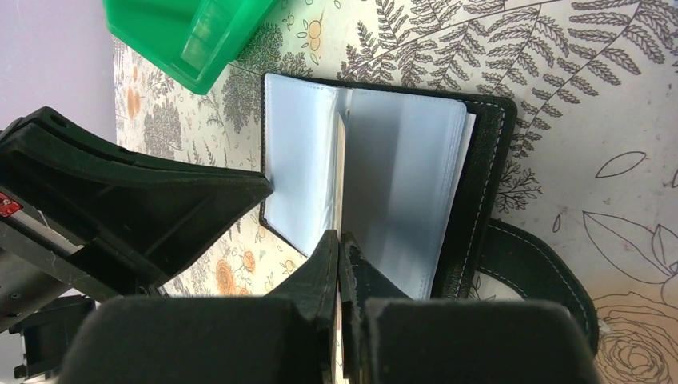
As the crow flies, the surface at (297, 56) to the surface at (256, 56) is 0.050 meters.
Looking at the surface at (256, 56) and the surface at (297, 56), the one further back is the surface at (256, 56).
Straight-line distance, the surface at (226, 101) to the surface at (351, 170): 0.166 meters.
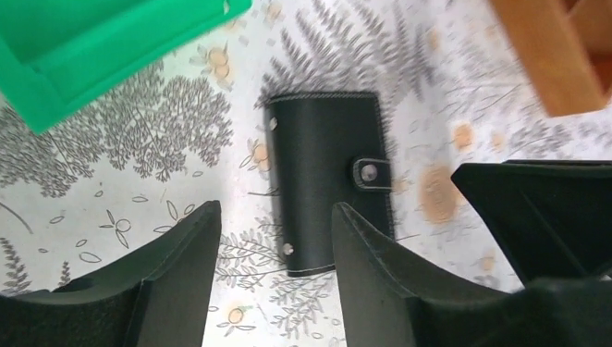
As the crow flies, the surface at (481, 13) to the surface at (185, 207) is 0.306 meters.
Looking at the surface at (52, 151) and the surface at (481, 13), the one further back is the surface at (481, 13).
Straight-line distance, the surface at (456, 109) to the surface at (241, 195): 0.199 meters.
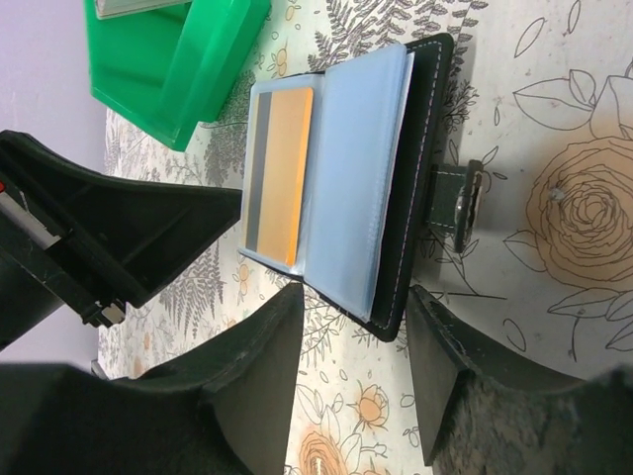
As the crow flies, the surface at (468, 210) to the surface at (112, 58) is 0.285 meters.
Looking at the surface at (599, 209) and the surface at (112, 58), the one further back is the surface at (112, 58).
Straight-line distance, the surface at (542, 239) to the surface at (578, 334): 0.028 meters.
